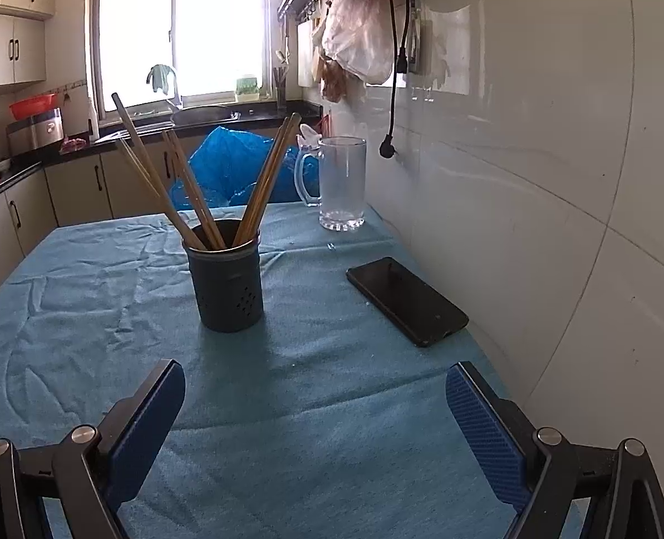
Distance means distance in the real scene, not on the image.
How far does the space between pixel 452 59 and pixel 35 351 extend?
0.753 metres

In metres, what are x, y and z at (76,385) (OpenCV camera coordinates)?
(-0.258, 0.120, 0.261)

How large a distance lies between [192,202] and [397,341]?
0.267m

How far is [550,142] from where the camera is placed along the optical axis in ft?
1.090

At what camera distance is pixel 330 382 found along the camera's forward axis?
30.2 centimetres

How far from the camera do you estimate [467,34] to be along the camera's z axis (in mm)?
420

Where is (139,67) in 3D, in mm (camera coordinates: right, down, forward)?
(-1193, -1284, 1624)

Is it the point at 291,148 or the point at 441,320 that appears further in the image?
the point at 291,148

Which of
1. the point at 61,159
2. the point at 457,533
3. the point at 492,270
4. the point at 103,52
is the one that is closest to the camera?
the point at 457,533

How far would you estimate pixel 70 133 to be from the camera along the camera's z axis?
156.8 centimetres

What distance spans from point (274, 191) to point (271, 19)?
1.590 meters

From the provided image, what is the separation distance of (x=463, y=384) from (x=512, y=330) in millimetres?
420

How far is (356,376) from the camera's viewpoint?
0.309 metres

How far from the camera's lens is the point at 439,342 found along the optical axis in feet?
1.146

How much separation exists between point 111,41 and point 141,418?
8.003ft

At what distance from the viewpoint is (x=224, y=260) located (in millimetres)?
309

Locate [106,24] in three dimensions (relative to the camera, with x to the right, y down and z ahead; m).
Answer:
(-1.412, -1.575, 1.389)

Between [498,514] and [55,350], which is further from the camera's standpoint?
[55,350]

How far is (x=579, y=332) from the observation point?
1.059 ft

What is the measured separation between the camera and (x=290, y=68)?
1.689 metres

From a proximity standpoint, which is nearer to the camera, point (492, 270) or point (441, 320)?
point (441, 320)

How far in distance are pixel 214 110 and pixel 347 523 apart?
5.440ft

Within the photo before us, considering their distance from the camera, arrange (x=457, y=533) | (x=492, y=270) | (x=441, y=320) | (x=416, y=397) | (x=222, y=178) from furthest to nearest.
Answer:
(x=222, y=178) > (x=492, y=270) > (x=441, y=320) > (x=416, y=397) > (x=457, y=533)
